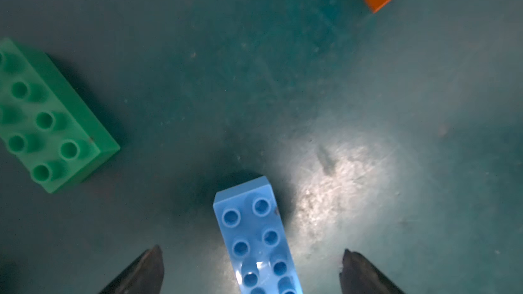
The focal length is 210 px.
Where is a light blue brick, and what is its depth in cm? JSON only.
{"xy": [246, 210], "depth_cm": 10.8}
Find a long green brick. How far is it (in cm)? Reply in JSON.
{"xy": [18, 91], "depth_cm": 9.6}
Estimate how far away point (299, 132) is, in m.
0.124
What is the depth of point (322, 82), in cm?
12.2
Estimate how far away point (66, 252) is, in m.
0.121
